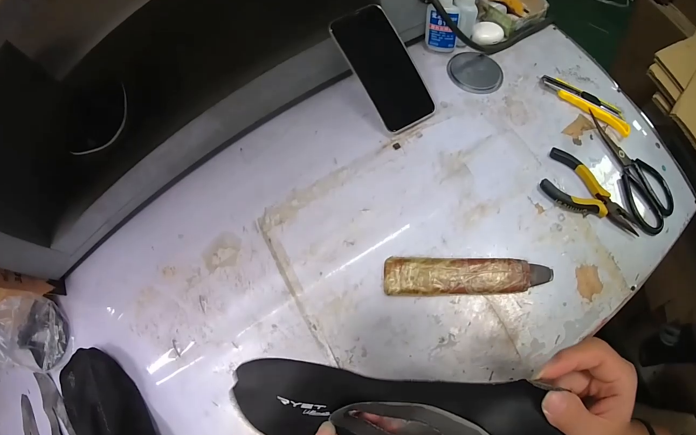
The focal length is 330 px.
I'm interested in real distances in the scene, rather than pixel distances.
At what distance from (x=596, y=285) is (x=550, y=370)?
0.227 meters

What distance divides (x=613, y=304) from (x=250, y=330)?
1.451ft

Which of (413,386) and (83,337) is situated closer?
(413,386)

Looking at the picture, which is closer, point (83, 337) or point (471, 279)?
point (471, 279)

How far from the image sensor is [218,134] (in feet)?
1.350

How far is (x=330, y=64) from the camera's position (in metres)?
0.409

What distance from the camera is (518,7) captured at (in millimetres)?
443

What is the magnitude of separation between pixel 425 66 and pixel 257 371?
443 millimetres

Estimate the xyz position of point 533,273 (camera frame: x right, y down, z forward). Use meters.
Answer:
(0.203, 0.058, 0.319)

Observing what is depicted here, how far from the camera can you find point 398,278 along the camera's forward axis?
0.338m

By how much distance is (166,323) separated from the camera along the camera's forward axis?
38.6cm

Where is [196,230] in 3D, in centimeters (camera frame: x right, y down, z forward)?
(-20.6, 1.6, 42.1)

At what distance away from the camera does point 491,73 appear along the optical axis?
42.0cm

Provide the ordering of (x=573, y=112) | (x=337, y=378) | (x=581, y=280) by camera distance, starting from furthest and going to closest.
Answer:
(x=573, y=112), (x=581, y=280), (x=337, y=378)

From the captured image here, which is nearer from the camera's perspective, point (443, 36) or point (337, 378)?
point (337, 378)

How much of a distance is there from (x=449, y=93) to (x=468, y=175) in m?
0.128

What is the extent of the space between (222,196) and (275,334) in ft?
0.652

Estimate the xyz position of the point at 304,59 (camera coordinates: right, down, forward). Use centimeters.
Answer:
(-5.2, -19.9, 38.3)

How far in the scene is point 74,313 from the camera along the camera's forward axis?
42.2 centimetres

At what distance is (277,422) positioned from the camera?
20.7cm

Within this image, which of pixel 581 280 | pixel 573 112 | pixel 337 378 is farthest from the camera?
pixel 573 112

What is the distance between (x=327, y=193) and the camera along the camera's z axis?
1.334 ft

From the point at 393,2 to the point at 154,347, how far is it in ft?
1.834
